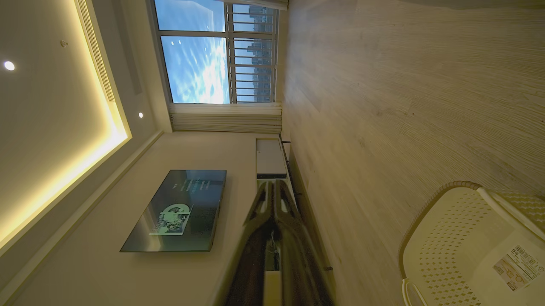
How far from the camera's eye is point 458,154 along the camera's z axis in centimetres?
52.5

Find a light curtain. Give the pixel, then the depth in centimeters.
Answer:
(225,116), 418.6 centimeters

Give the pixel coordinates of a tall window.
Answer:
[212, 51]

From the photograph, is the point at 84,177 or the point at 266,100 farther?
the point at 266,100

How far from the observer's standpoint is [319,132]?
1.739 meters

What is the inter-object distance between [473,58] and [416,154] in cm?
29.8

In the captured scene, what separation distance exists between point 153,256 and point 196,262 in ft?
1.335

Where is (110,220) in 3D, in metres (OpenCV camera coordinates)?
(-1.718, 0.713, 2.235)

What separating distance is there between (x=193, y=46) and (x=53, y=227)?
351.9 cm

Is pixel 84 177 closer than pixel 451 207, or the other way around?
pixel 451 207

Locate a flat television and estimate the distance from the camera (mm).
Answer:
[179, 210], 2201 mm

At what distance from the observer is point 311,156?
6.473ft

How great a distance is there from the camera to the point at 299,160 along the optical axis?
2.548 meters

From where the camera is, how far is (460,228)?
0.454m

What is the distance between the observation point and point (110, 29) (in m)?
3.159

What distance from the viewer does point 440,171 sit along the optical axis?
579 mm

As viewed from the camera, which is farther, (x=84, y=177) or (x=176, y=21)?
(x=176, y=21)

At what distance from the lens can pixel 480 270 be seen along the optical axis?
0.453 meters

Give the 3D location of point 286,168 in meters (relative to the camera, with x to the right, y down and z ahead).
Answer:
(0.165, 0.160, 2.346)

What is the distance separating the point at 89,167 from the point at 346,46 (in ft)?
10.872
